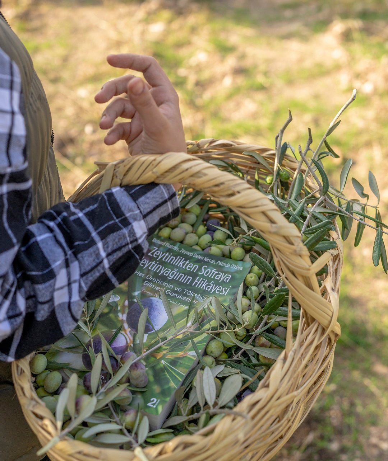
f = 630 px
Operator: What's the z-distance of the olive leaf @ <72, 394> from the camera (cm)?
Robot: 68.0 cm
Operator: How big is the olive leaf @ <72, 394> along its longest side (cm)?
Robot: 4.9 cm
